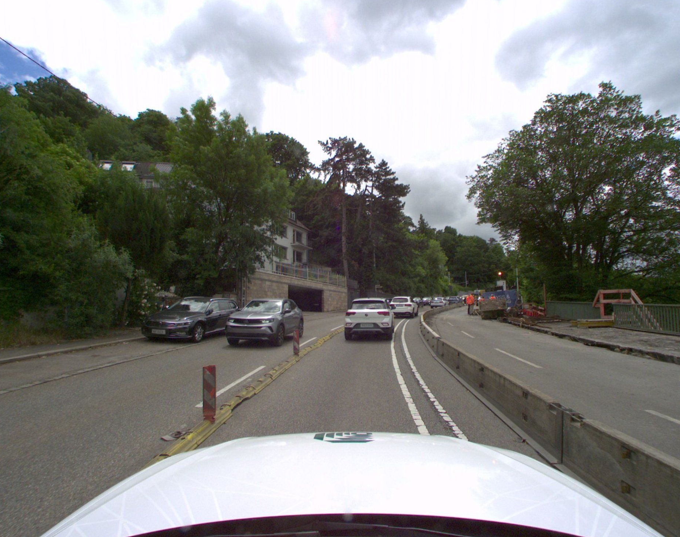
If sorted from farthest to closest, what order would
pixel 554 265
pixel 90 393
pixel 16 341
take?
pixel 554 265
pixel 16 341
pixel 90 393

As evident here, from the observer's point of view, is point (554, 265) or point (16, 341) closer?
point (16, 341)

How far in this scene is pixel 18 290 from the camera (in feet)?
34.0

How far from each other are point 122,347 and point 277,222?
13.4 m

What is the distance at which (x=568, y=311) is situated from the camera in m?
20.1

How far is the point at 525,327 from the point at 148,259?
1810 cm

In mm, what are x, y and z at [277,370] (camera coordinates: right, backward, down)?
(-1276, -7168, 2064)

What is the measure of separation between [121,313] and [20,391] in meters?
9.01

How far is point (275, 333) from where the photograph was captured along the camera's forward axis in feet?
37.4

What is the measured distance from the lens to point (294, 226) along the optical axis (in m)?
51.2

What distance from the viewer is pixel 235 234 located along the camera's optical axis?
19687mm

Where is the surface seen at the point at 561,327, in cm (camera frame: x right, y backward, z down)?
(1013, -1622, 271)

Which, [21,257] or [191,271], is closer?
[21,257]

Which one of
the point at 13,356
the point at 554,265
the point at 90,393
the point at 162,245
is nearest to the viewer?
the point at 90,393

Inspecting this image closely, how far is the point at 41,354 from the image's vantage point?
26.9 ft

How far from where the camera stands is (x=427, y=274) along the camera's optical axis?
72896 millimetres

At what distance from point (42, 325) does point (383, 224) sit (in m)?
37.3

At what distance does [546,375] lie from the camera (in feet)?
22.7

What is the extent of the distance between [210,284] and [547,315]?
2161cm

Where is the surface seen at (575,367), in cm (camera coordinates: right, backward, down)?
(518, -772, 215)

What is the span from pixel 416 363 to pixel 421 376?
125cm

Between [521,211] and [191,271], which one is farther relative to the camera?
[521,211]

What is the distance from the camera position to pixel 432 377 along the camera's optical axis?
22.3 ft
